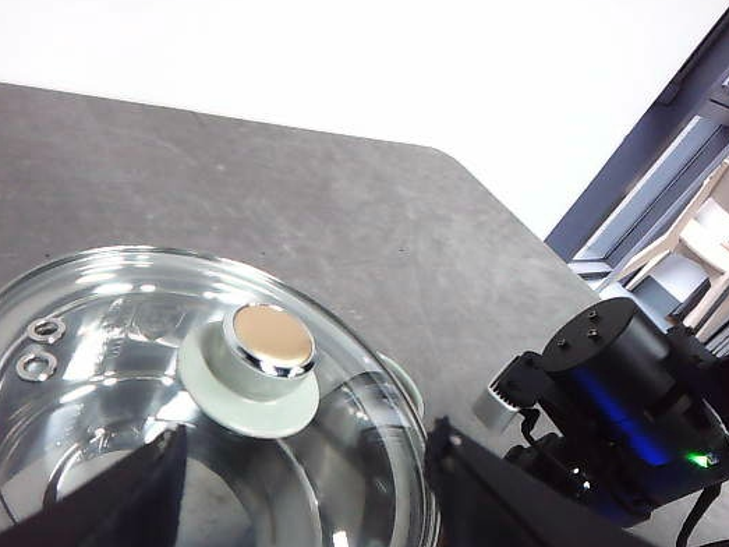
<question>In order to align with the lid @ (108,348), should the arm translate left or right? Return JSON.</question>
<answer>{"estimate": "left"}</answer>
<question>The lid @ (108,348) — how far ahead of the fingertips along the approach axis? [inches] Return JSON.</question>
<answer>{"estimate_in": 8.3}</answer>
